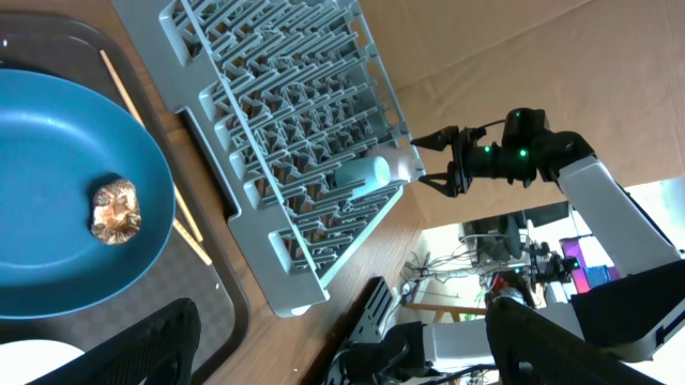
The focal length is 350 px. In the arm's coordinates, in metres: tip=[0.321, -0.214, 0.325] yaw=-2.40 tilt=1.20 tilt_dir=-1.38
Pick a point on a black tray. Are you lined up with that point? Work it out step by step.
Black tray: pixel (50, 44)
Going straight down, the gripper lands at: (23, 344)
Offset right in the picture ≈ -0.062 m (measured in the arm's xy plane; from this camera angle, the point appears right of the landing spot)
Offset up in the picture ≈ 0.273 m
Picture right, in the arm's axes = (cos(yaw), sin(yaw)) = (cos(-2.40), sin(-2.40)) = (-0.737, -0.675)
Picture up, in the arm's axes = (-sin(yaw), cos(yaw)) = (0.675, -0.737)
Move = offset right * picture right + offset up * picture up = -0.062 * (-0.737, -0.675) + 0.273 * (0.675, -0.737) = (0.230, -0.159) m
Target = tip + move = (0.321, -0.214) + (0.230, -0.159) = (0.551, -0.373) m
Length of the move = sqrt(0.230^2 + (-0.159)^2) = 0.280 m
Lined up (within 0.02 m)? 0.280 >= 0.02, so no
